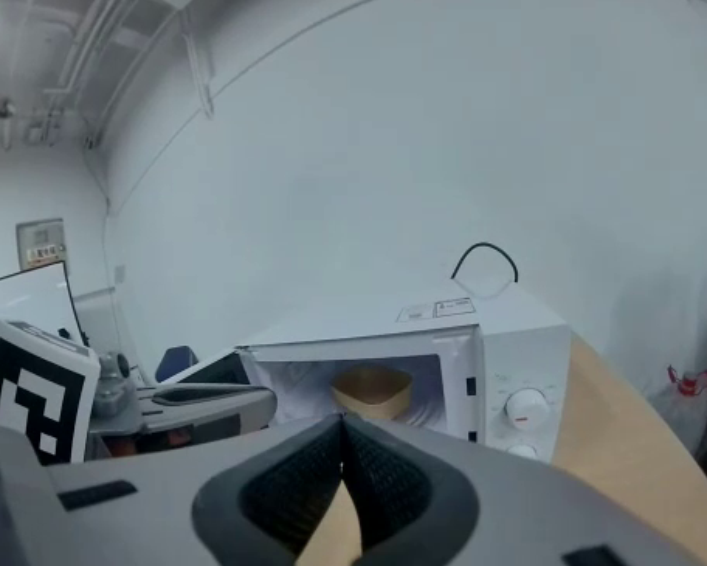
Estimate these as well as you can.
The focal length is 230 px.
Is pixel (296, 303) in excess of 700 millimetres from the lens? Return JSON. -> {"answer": true}
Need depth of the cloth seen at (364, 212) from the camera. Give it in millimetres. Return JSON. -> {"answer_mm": null}
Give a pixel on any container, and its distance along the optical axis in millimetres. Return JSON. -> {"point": [369, 393], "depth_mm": 432}
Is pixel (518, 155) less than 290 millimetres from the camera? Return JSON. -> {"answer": false}
